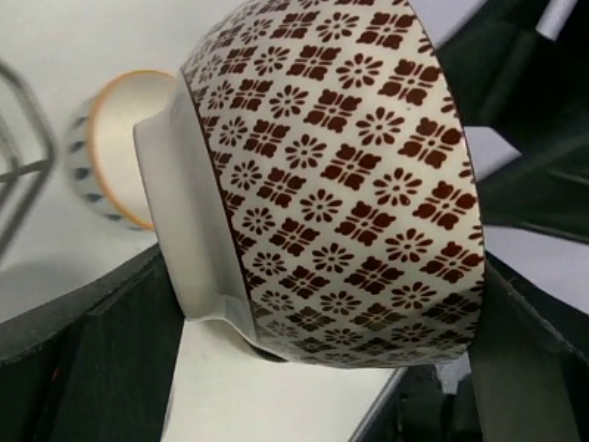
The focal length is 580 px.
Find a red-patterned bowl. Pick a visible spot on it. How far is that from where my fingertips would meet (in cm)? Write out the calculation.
Where the fingertips would meet: pixel (328, 254), depth ~ 14.9 cm
Red-patterned bowl: pixel (305, 161), depth ~ 10.7 cm
Ahead = object depth - fingertip depth = 10.7 - 14.9 = -4.2 cm
Right of the fingertips ~ -0.3 cm
Down from the fingertips ~ -2.2 cm
Distance = sqrt(ahead**2 + right**2 + down**2) = sqrt((-4.2)**2 + (-0.3)**2 + (-2.2)**2) = 4.8 cm
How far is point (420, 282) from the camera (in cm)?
11.3
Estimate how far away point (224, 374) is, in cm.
46.8
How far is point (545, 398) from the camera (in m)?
0.085
